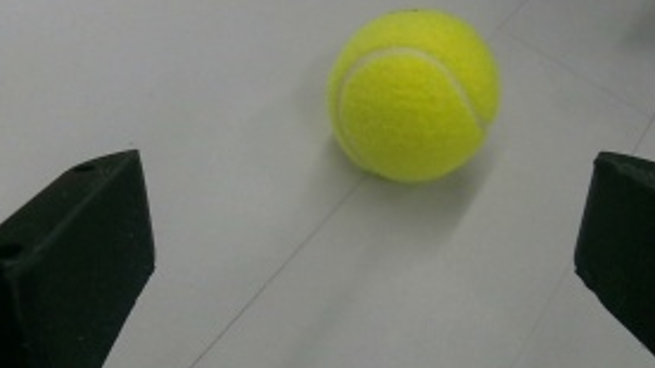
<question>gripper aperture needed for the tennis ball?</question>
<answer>~6 centimeters</answer>
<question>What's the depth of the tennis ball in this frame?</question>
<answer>~18 centimeters</answer>
